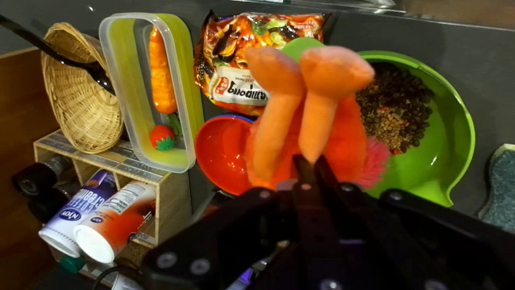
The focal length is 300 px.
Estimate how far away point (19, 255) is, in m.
0.60
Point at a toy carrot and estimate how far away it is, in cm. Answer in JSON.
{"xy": [163, 95], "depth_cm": 44.3}
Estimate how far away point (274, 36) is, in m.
0.34
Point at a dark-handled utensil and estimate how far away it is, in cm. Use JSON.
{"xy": [93, 69], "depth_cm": 49.4}
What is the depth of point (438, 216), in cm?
10.7
